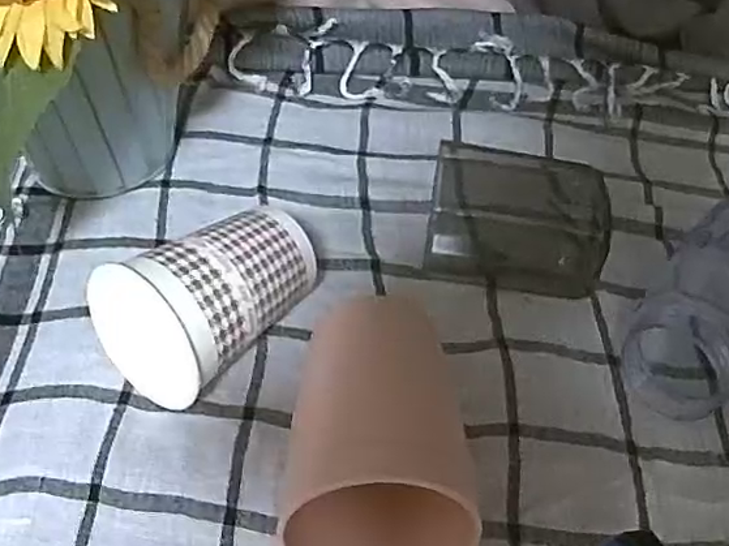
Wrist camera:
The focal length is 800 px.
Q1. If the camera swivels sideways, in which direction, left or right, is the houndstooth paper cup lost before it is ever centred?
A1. right

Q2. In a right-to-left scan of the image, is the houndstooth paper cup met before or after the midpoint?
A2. after

